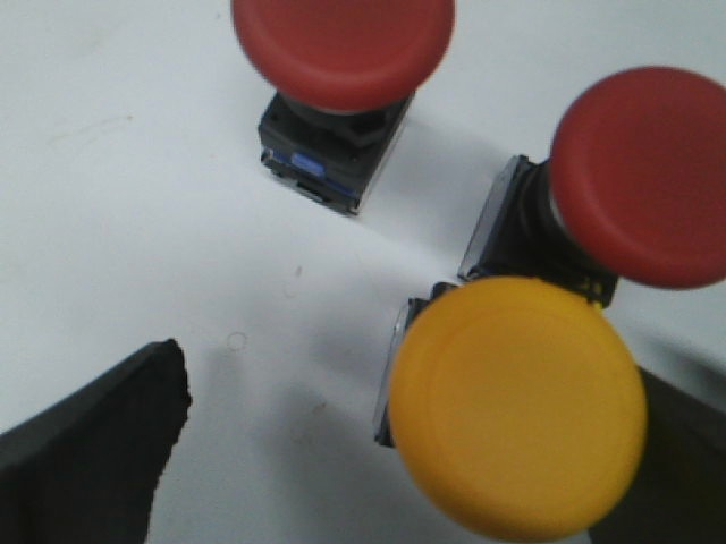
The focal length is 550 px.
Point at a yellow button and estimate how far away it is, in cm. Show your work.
Pixel: (517, 405)
Edge pixels: (389, 409), (644, 409)
Size in the image = 644 - 389 = 255 px
Real size ≈ 3.8 cm
Distance from the camera = focal length · real size / size in the image = 550 · 3.8 / 255 = 8.2 cm
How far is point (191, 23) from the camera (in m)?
0.173
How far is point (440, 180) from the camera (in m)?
0.167
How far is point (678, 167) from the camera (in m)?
0.091
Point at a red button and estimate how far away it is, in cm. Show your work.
Pixel: (639, 159)
Edge pixels: (638, 69), (638, 280)
Size in the image = 280 - 69 = 211 px
Real size ≈ 3.6 cm
Distance from the camera = focal length · real size / size in the image = 550 · 3.6 / 211 = 9.4 cm
